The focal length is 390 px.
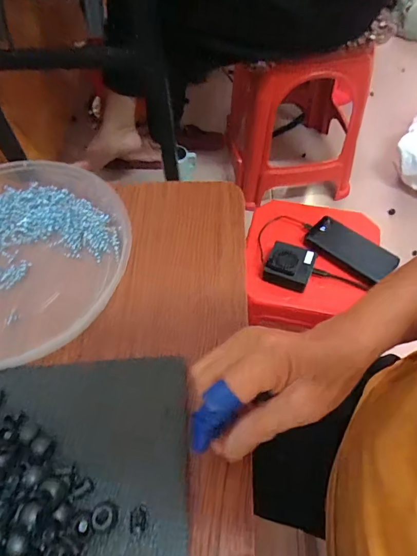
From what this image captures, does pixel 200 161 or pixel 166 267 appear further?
pixel 200 161

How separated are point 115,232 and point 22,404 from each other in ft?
0.606

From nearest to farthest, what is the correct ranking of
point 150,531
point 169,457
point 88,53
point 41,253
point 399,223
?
point 150,531, point 169,457, point 41,253, point 88,53, point 399,223

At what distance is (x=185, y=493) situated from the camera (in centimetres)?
28.2

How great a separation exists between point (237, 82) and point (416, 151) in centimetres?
53.6

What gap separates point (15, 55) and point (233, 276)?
0.626 m

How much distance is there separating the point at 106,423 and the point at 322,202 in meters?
0.995

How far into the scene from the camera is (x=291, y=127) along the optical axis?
1.353 meters

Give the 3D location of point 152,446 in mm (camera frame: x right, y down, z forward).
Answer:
(-43, 130, 299)

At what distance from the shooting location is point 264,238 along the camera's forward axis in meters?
0.727

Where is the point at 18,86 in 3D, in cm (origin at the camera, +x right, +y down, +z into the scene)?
(-61.2, -61.7, 124.9)

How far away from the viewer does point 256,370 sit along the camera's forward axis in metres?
0.237

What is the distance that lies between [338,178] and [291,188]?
5.01 inches

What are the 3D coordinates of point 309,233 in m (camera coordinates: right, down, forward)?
(0.186, -0.083, 0.714)

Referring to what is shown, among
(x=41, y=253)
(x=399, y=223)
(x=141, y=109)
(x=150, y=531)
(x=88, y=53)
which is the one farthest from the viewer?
(x=141, y=109)

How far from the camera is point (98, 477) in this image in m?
0.281

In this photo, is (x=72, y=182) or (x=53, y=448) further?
(x=72, y=182)

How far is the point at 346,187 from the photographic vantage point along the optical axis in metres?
1.097

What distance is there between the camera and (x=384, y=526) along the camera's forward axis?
274mm

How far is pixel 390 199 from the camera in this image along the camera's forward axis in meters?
1.119

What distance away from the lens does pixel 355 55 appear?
797 mm

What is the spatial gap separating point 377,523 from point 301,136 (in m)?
1.174

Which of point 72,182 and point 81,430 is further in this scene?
point 72,182
